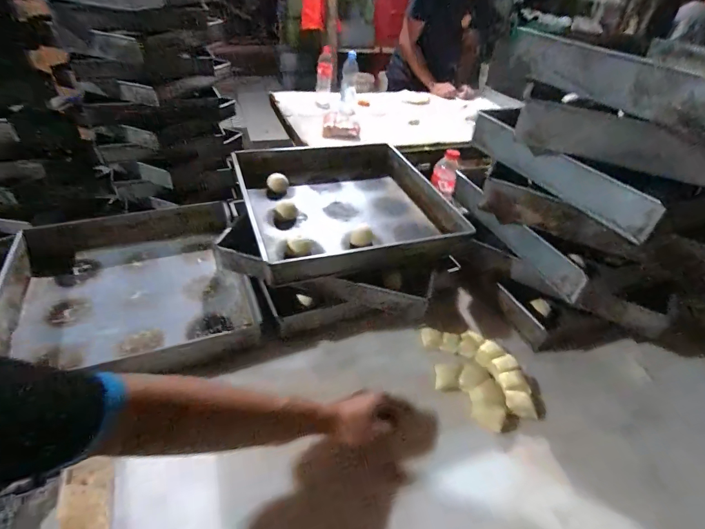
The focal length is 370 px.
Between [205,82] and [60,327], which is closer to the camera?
[60,327]

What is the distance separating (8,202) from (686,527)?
6.594 ft

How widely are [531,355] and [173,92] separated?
1.38m

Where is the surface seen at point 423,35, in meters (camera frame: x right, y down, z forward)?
(0.434, -1.404, 2.249)

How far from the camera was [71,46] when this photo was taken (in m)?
1.13

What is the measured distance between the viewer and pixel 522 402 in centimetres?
63.8

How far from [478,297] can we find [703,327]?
404 millimetres

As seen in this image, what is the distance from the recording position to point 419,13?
211.8cm

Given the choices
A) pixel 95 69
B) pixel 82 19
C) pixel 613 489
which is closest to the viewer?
pixel 613 489

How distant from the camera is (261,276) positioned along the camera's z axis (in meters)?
0.73

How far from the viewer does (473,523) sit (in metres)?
0.51

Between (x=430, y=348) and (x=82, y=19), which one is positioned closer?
(x=430, y=348)

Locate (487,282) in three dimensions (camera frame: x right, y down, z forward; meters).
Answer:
(0.299, 0.041, 0.818)

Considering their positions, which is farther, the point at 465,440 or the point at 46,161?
the point at 46,161

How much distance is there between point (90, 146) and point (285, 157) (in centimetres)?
84.5

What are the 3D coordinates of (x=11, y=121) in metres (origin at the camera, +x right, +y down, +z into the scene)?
(-1.141, -0.478, 1.241)

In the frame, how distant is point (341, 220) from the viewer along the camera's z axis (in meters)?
0.81

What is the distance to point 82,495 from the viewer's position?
1.619 feet

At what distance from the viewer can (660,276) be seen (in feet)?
2.16

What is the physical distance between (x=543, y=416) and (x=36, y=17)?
166.0 cm

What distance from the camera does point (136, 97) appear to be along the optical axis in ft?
4.08

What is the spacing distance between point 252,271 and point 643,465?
0.77 m

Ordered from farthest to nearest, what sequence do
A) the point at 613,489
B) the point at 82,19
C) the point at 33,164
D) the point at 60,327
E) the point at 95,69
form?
the point at 33,164 > the point at 95,69 > the point at 82,19 > the point at 60,327 > the point at 613,489
